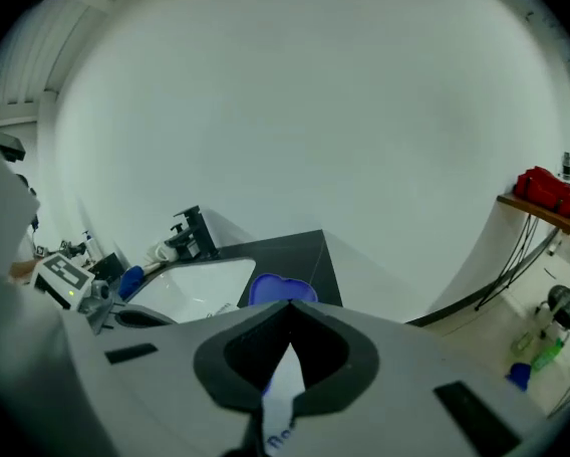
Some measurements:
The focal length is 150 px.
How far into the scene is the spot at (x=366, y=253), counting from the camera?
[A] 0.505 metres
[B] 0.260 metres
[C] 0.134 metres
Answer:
[A] 0.505 metres
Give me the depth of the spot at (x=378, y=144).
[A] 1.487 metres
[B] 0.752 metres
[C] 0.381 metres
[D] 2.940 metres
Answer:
[C] 0.381 metres
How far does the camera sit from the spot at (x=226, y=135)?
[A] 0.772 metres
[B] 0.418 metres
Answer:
[B] 0.418 metres
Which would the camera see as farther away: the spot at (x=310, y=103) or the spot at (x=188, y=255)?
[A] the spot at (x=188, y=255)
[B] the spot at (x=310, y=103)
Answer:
[A] the spot at (x=188, y=255)
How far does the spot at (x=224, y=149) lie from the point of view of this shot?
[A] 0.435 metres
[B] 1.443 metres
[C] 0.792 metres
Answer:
[A] 0.435 metres
